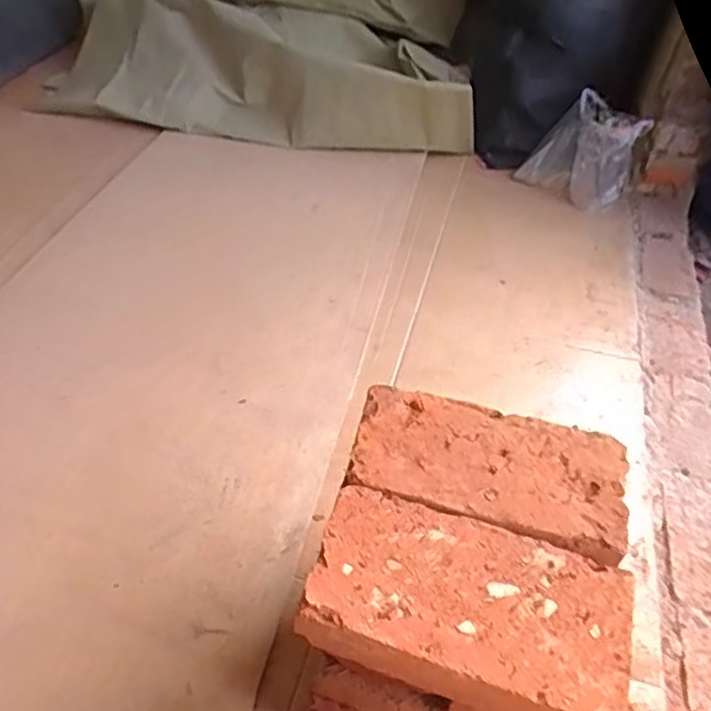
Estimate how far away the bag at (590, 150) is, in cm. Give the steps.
Opposite edges: (595, 92), (545, 190)
Actual size: about 20.0 cm
Apparent size = sqrt((595 - 545)^2 + (190 - 92)^2) = 110 px
Focal length: about 630 px
Distance = focal length * actual size / apparent size = 630 * 20.0 / 110 = 114.5 cm
